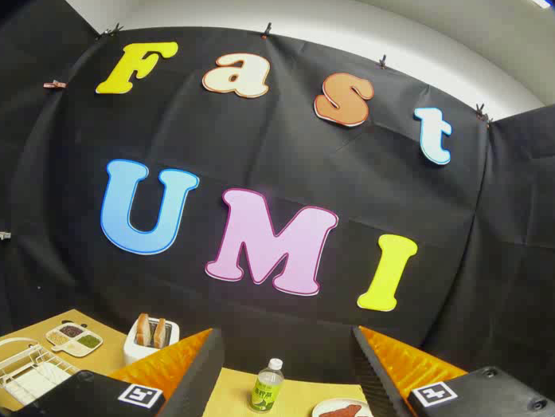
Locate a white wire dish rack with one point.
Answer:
(14, 366)

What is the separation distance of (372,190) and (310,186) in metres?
0.202

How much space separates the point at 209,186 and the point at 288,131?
0.303m

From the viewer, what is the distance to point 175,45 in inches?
29.42

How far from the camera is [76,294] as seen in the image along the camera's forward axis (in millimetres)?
676

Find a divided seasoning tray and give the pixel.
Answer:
[74, 338]

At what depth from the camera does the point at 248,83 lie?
30.32 inches

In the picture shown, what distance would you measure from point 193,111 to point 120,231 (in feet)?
1.576

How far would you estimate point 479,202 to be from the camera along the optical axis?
83.5 centimetres

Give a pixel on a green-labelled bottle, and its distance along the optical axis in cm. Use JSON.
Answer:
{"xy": [267, 386], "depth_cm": 42.8}

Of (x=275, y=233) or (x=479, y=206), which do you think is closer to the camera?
(x=275, y=233)

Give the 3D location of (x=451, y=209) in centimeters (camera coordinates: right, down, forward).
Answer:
(63.7, -0.8, 81.2)

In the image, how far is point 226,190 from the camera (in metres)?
0.739

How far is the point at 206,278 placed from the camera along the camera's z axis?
71.6cm

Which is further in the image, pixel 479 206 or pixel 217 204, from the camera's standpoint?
pixel 479 206

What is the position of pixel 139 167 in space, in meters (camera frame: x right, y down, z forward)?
(-0.423, -0.149, 0.717)

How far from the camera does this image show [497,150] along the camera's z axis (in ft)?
2.660

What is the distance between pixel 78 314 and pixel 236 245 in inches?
25.87

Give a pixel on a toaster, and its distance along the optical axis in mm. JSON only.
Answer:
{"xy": [151, 337], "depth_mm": 499}

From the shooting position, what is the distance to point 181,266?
71.1cm
